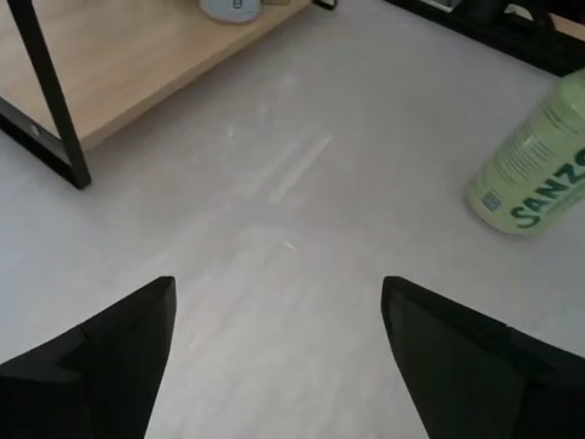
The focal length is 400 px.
How far should you strafe to line up with the can located at [560, 156], in centimetres? Number only. Count right as positive.
19.3
Please tell me how far I should go up or down in the tool frame to center on the can located at [560, 156]. Report lengths in centimetres. Number only. Use signs: + is up.
1.0
If the gripper moves 21 centimetres in the direction it points, is it still short of the can located at [560, 156], or not? Yes or no?
no
